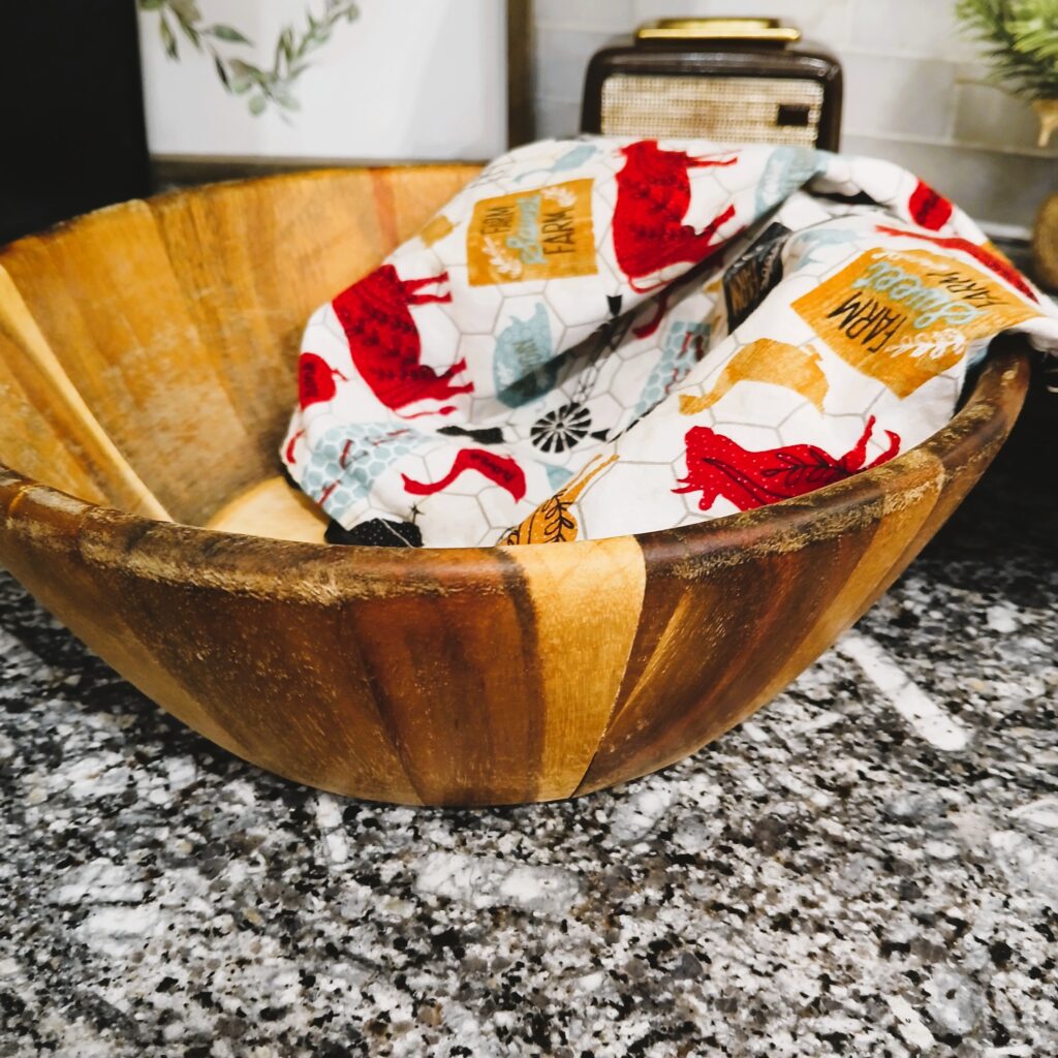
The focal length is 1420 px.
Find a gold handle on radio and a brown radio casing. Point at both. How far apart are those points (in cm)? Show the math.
Gold handle on radio: pixel (718, 31), depth ≈ 71.2 cm
Brown radio casing: pixel (714, 88), depth ≈ 70.7 cm
Difference in the image plane ≈ 3.0 cm
Depth difference = 71.2 - 70.7 = 0.5 cm
Straight-line distance = sqrt(difference in the image plane^2 + depth difference^2) = sqrt(3.0^2 + 0.5^2) = 3.0 cm
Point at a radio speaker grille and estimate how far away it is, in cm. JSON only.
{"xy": [713, 107], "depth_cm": 71.1}
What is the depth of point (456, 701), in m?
0.41
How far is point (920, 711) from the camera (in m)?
0.54
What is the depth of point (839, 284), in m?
0.52
